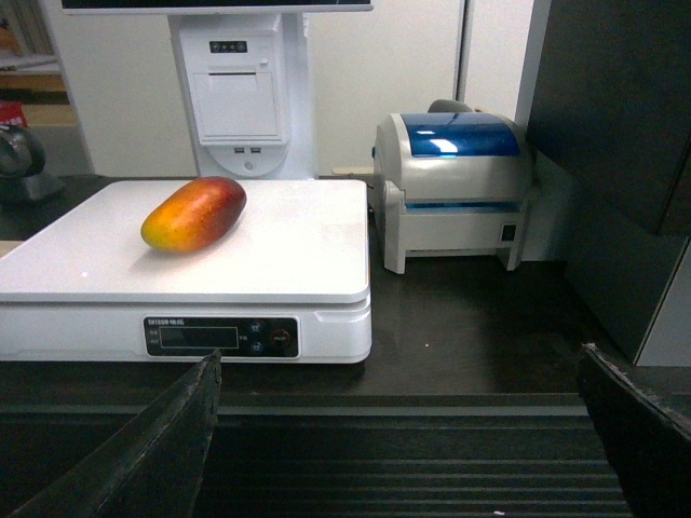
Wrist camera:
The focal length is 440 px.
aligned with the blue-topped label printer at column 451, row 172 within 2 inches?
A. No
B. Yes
A

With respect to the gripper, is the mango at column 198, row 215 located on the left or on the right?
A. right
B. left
B

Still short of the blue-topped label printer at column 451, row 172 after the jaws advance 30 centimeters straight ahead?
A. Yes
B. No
A

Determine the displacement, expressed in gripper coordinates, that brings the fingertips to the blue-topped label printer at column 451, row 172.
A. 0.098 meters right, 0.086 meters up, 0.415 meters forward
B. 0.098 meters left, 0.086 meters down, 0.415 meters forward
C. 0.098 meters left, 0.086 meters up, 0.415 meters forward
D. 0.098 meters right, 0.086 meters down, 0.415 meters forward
D

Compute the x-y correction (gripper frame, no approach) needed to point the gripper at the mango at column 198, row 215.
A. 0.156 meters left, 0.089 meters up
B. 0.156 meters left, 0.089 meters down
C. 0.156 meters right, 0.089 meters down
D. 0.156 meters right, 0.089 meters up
B

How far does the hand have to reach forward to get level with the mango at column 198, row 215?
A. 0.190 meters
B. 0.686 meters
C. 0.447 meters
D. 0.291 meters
D

